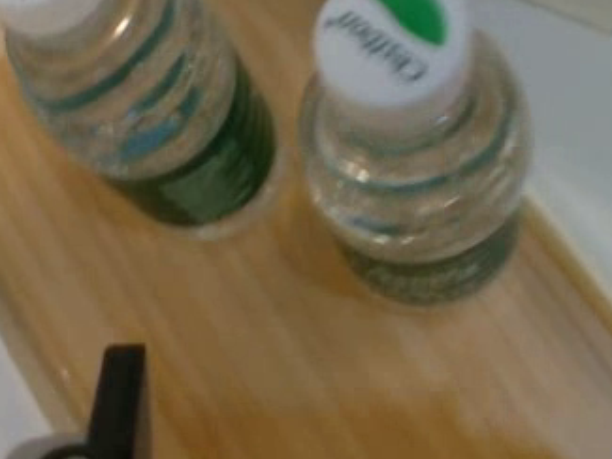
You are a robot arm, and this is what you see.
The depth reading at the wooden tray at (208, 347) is 422 millimetres.
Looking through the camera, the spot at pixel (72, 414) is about 427 millimetres away.
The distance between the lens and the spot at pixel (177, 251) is 432 millimetres.
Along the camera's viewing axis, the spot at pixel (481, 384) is 402 millimetres out.
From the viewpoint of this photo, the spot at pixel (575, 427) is 394 millimetres away.
